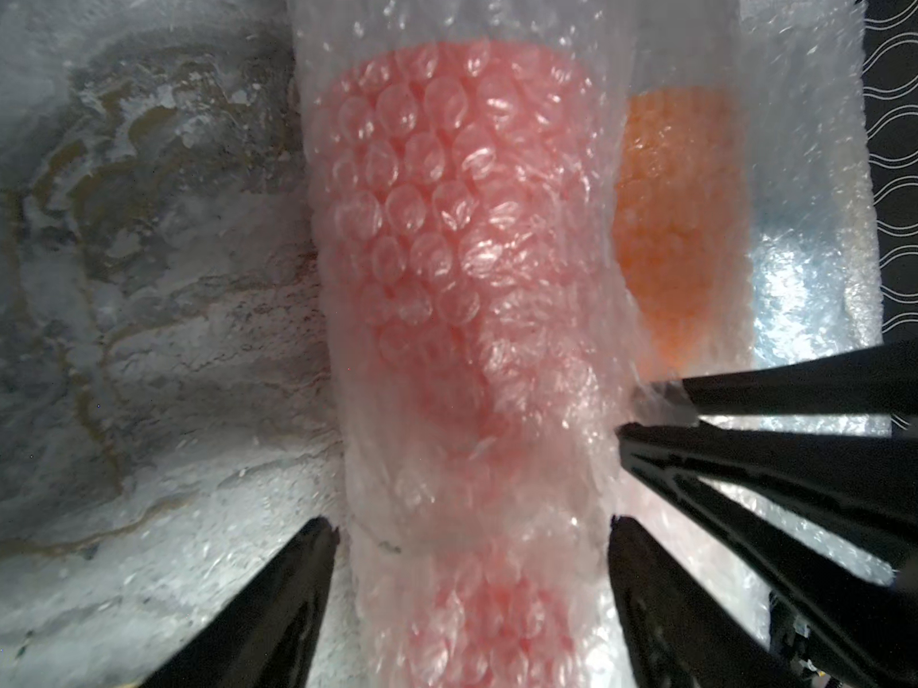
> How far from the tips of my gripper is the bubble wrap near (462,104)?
9.9 centimeters.
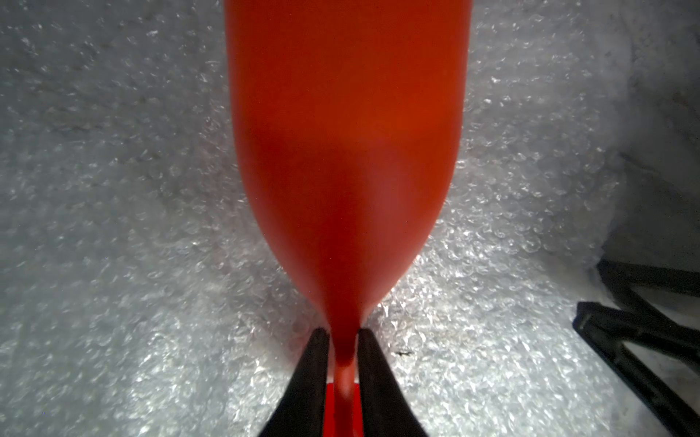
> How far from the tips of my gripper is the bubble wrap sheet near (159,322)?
11.1 centimeters.
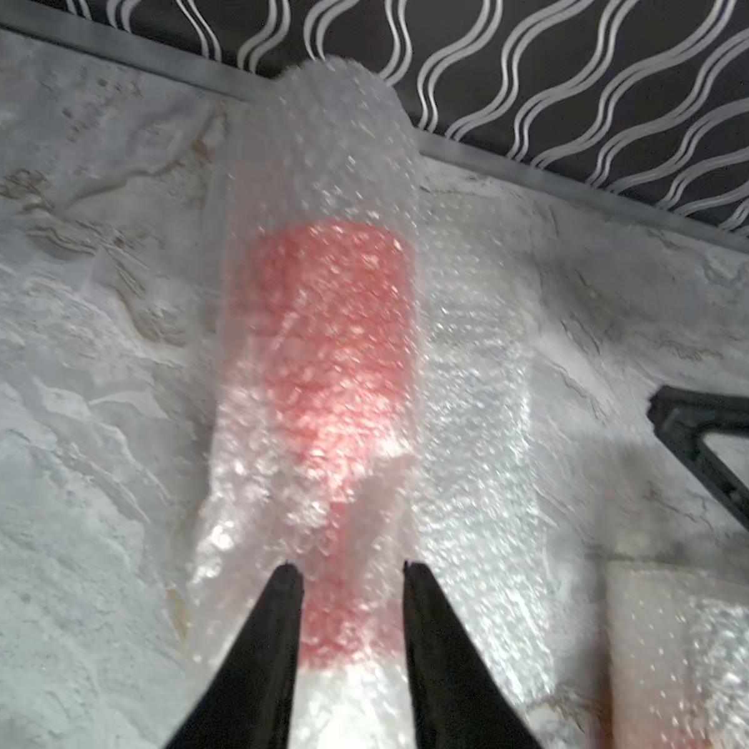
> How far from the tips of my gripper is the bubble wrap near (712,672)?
23.9 centimeters.
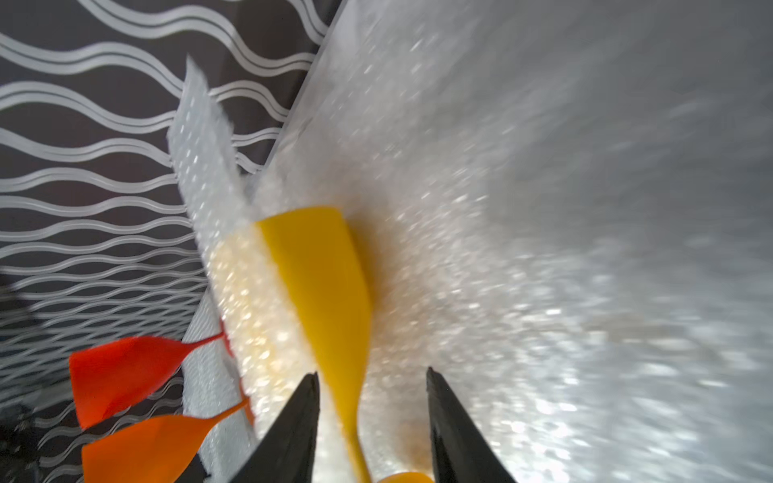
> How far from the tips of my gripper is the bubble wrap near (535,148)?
10.6 centimeters.
